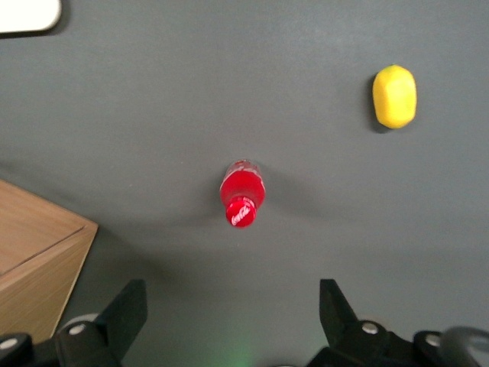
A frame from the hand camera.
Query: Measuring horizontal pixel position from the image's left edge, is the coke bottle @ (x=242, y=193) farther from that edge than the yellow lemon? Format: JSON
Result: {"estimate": "no"}
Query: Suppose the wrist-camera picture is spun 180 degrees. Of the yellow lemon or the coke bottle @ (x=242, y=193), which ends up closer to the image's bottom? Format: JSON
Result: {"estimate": "the yellow lemon"}
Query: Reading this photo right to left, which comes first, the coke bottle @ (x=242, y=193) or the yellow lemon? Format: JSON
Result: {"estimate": "the yellow lemon"}
